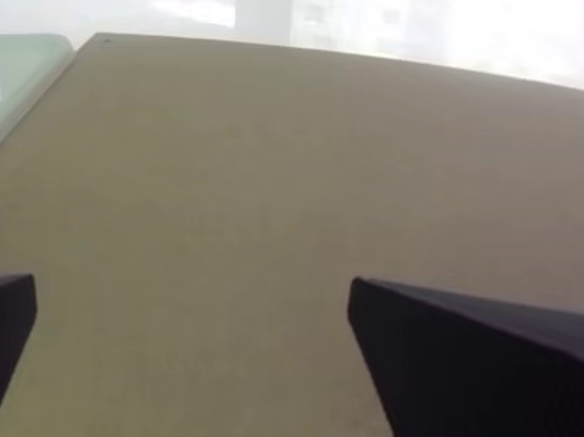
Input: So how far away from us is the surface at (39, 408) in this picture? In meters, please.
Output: Approximately 0.206 meters
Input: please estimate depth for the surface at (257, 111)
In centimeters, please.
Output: Approximately 43.5 centimeters
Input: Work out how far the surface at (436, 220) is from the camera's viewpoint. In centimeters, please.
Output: Approximately 34.3 centimeters
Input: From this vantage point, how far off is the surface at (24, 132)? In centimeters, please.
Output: Approximately 37.4 centimeters
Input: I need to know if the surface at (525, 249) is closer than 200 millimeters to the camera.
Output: Nope
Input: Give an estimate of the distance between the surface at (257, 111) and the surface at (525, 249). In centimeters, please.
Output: Approximately 23.8 centimeters
